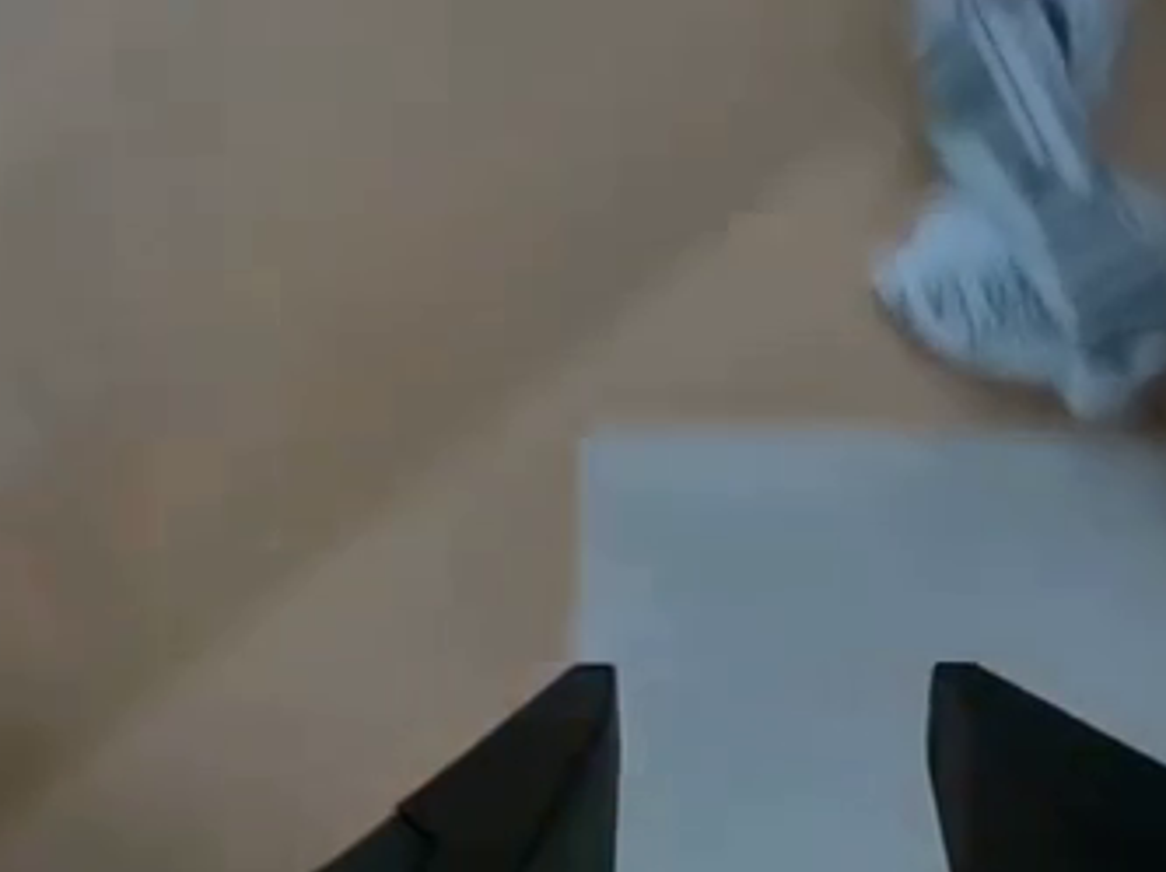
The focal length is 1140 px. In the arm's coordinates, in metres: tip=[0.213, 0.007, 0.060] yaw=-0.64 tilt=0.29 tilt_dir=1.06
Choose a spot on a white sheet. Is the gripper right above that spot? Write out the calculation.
White sheet: pixel (807, 562)
Going straight down, the gripper lands at: (762, 611)
Gap right in the image: about 0.007 m
Gap up in the image: about 0.008 m
Image right, in the arm's axes = (cos(yaw), sin(yaw)) = (cos(-0.64), sin(-0.64)) = (0.802, -0.597)
Image up, in the arm's axes = (-sin(yaw), cos(yaw)) = (0.597, 0.802)
Move = gap right * image right + gap up * image up = 0.007 * (0.802, -0.597) + 0.008 * (0.597, 0.802) = (0.010, 0.002) m
New position = tip + move = (0.213, 0.007) + (0.010, 0.002) = (0.223, 0.009) m
Distance to move = sqrt(0.010^2 + 0.002^2) = 0.010 m
Lined up (within 0.02 m)? 0.010 < 0.02, so yes
